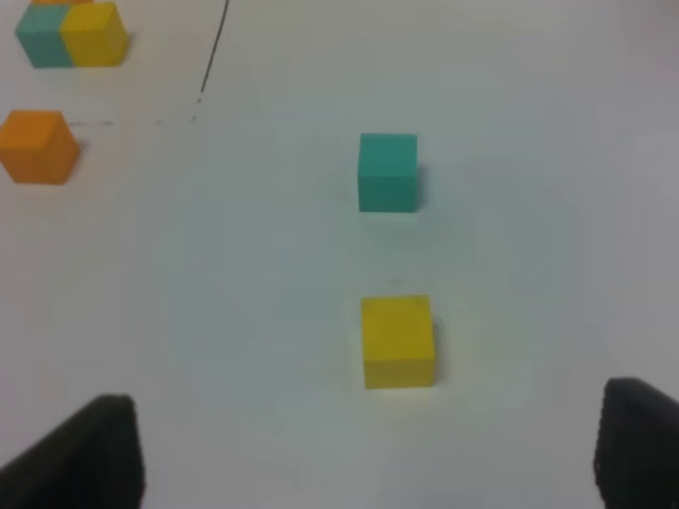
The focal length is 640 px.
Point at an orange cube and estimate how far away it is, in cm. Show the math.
Pixel: (37, 146)
Endpoints: (40, 110), (40, 183)
Size in pixels = 183 − 110 = 73 px
Physical size ≈ 5.4 cm
Depth = focal length × physical size / size in pixels = 640 × 5.4 / 73 = 47.3 cm
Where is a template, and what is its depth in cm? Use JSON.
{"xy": [71, 35], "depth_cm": 54.3}
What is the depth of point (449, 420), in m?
0.36
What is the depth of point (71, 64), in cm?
56.8
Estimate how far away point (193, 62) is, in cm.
57.8
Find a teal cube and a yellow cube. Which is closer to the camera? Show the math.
Teal cube: at (387, 173), depth ≈ 43.1 cm
Yellow cube: at (398, 340), depth ≈ 35.5 cm
Comparison: 35.5 < 43.1
Closer: yellow cube
